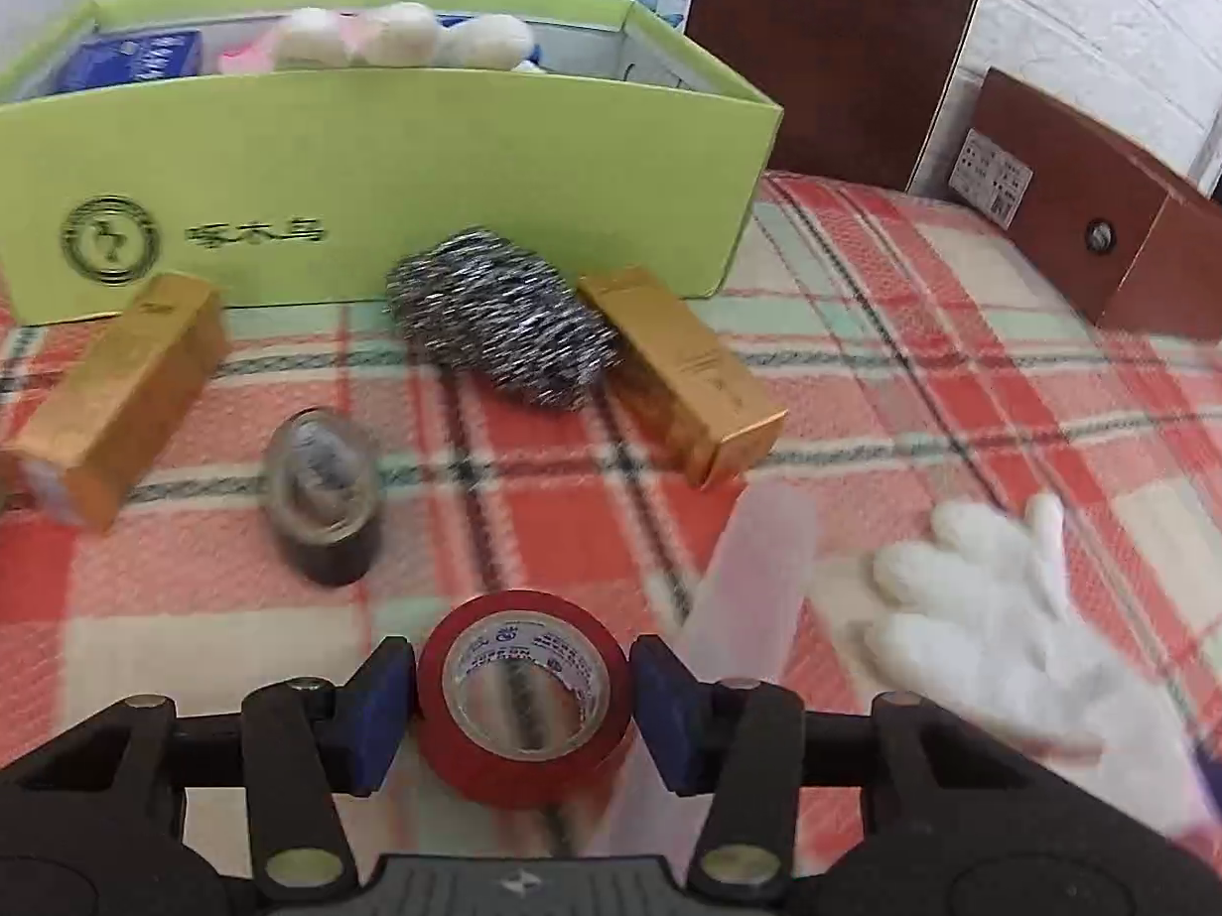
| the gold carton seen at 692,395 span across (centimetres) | 4 |
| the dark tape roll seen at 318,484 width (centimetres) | 3 |
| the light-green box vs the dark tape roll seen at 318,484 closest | dark tape roll |
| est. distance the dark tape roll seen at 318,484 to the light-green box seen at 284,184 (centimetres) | 10 |
